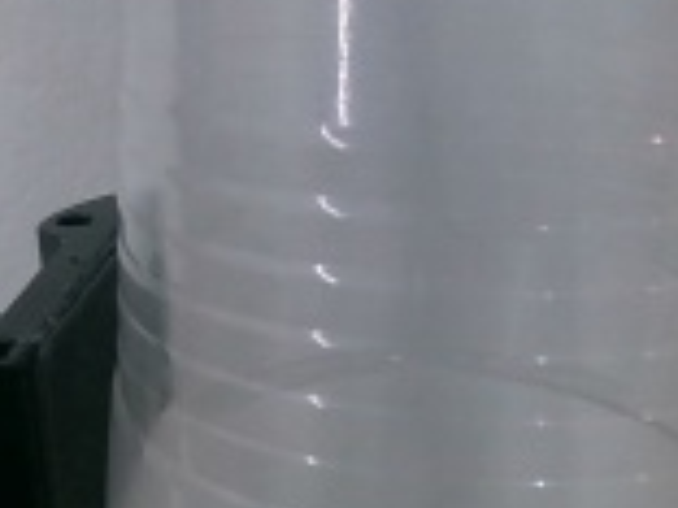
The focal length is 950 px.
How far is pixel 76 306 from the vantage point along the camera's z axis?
85 mm

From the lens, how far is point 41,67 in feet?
0.576

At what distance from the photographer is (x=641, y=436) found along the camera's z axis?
0.280 ft

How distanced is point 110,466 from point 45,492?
1.5 centimetres

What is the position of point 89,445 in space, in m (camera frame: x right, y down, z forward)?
(-0.023, 0.018, 0.087)

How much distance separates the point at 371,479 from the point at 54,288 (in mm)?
34

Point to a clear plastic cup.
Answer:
(480,54)

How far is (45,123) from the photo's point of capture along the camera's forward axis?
0.573 ft

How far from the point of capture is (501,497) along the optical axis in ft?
0.285

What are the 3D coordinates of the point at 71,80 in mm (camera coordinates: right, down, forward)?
(-49, -32, 175)

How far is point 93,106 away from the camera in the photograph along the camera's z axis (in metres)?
0.175

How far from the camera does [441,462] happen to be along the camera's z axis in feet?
0.287

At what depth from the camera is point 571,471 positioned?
0.282 ft

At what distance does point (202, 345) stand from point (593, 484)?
0.128 ft
